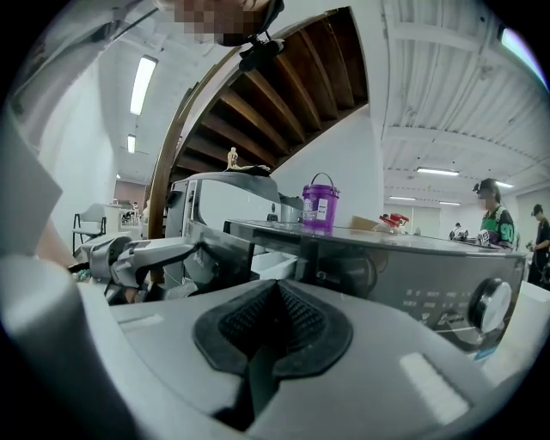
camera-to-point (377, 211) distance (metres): 1.3
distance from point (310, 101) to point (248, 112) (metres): 0.7
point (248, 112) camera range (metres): 1.0
